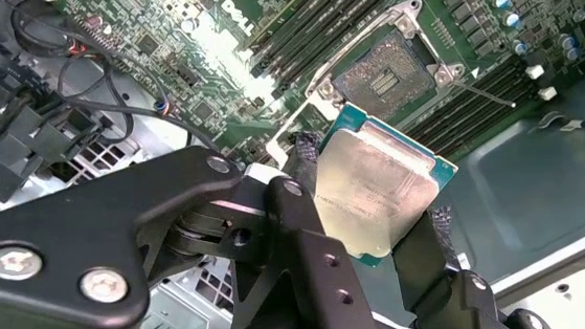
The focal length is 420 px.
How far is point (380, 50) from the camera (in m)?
0.293
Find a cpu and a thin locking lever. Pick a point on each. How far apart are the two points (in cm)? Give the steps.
Cpu: pixel (376, 191), depth ≈ 14.3 cm
Thin locking lever: pixel (490, 95), depth ≈ 30.9 cm
Offset in the image plane ≈ 13.3 cm
Depth offset = 30.9 - 14.3 = 16.6 cm
Distance = √(offset in the image plane² + depth offset²) = √(13.3² + 16.6²) = 21.3 cm
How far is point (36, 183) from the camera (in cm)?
27.4
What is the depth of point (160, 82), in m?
0.312
